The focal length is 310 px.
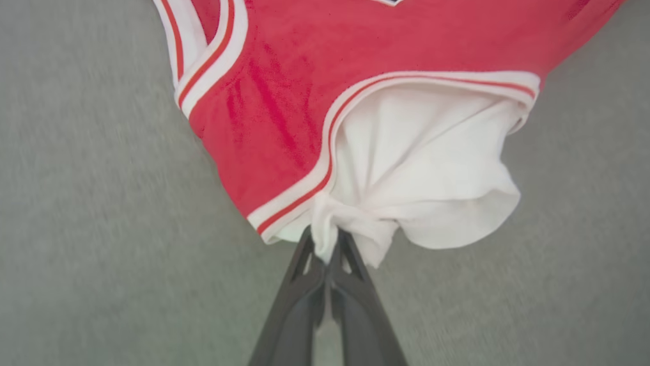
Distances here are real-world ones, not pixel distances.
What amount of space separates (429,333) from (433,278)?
0.029 meters

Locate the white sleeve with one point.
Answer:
(429, 164)

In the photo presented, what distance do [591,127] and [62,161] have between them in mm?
349

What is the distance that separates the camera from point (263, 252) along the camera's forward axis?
0.602ft

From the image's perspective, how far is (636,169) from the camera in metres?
0.185

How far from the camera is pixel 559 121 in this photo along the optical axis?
7.68 inches

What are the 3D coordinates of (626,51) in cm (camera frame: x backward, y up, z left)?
(-20.8, 9.4, -21.4)

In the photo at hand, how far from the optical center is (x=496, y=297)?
0.172m

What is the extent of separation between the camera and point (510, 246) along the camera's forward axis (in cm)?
17.8

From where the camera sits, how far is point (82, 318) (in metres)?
0.182

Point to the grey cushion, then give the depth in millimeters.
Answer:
[52,214], 203 millimeters

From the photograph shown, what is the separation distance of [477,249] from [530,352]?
6.1 cm

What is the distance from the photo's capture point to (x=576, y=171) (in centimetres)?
18.6

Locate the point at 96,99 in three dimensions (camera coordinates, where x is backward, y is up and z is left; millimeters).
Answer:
(-199, 53, 145)

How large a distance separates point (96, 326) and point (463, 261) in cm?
21.3

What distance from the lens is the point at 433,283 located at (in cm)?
17.5
